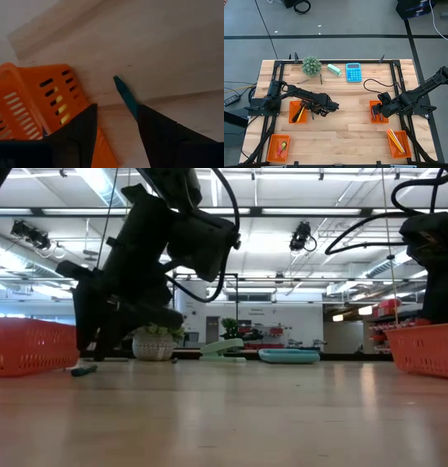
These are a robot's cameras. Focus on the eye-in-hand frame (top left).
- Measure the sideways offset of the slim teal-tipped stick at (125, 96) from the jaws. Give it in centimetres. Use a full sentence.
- Laterally, the slim teal-tipped stick at (125, 96) lies away from the gripper tips by 0.6 centimeters to the right.
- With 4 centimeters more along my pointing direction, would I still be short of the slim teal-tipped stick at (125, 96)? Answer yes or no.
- no
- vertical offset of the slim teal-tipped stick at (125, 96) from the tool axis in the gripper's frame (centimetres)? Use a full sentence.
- For the arm to point straight at the slim teal-tipped stick at (125, 96), its up/down shift in the gripper's own frame is 0.5 centimeters up.
